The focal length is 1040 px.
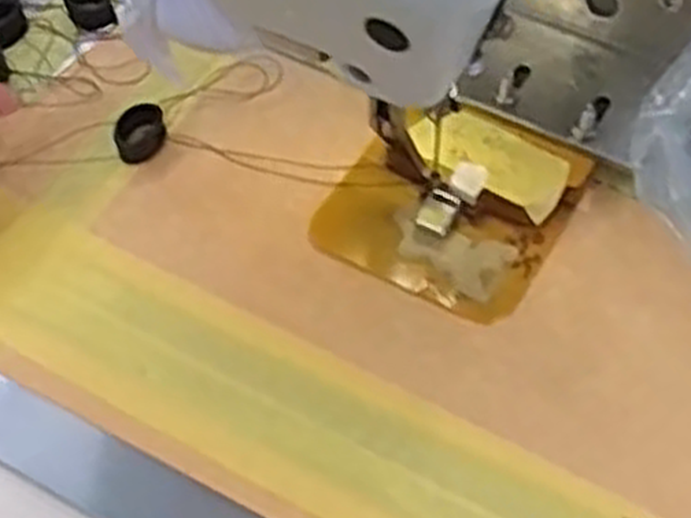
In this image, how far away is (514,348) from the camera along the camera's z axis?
1.041ft

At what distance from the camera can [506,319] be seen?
0.323 m

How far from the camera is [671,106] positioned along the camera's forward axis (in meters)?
0.335

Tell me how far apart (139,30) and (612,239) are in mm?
161

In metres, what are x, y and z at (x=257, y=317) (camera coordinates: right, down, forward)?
(-0.028, 0.018, 0.325)

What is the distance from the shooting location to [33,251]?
34.3 centimetres

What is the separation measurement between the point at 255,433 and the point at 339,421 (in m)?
0.025

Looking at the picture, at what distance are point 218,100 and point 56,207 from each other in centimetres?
7.0

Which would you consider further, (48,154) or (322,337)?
(48,154)

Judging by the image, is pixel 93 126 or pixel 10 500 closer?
pixel 10 500

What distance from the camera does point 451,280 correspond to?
1.090 ft

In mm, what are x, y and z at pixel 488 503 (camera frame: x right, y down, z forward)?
(40, 69, 288)

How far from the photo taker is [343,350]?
0.320 metres

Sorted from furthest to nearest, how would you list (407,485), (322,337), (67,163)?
(67,163), (322,337), (407,485)

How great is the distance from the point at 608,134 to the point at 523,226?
42 millimetres

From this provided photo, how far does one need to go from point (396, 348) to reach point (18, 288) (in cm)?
12.2

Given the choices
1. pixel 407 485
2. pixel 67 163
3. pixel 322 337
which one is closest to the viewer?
pixel 407 485

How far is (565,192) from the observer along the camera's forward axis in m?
0.337

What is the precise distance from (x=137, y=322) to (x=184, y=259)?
0.029m

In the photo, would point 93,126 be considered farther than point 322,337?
Yes

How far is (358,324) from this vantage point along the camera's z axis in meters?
0.325

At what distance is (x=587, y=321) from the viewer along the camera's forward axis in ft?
1.053

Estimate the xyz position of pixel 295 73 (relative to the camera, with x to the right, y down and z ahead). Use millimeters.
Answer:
(-18, -68, 383)
